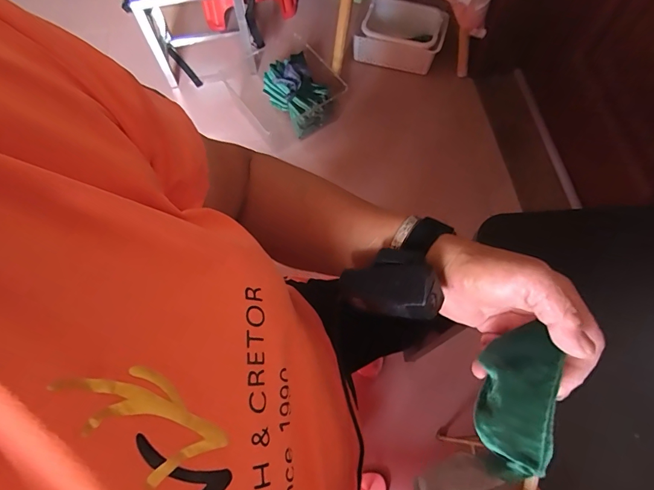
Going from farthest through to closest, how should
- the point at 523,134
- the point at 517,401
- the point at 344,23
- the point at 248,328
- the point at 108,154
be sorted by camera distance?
the point at 523,134 > the point at 344,23 > the point at 517,401 > the point at 248,328 > the point at 108,154

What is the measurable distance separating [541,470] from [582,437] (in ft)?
1.285

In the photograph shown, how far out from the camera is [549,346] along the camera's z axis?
251 mm

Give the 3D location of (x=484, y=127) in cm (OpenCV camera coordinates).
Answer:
(55.2, -41.1, 141.0)

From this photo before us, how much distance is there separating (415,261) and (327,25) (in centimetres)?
181.7

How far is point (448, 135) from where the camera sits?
1.447 meters

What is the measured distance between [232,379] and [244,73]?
1419 millimetres

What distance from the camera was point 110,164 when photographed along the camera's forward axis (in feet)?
0.603

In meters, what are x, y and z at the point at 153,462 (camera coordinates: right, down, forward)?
(-0.071, 0.089, 0.159)

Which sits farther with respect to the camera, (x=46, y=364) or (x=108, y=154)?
(x=108, y=154)

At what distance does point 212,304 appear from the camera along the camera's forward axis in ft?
0.675

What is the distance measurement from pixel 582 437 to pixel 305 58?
123.8cm

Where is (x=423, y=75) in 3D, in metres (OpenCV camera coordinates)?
(0.349, -0.612, 1.455)

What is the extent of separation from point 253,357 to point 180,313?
4.8 cm

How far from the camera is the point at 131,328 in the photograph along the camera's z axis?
17.3cm

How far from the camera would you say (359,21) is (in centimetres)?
148.2

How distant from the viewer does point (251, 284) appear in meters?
0.229

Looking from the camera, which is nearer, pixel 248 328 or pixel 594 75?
pixel 248 328

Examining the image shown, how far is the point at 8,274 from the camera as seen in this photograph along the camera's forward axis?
14.4 cm

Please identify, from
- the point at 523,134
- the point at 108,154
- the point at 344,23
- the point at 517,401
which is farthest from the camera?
the point at 523,134

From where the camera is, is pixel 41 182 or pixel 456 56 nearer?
pixel 41 182

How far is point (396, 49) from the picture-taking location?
140.1 cm

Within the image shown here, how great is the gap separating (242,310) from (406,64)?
4.715 ft
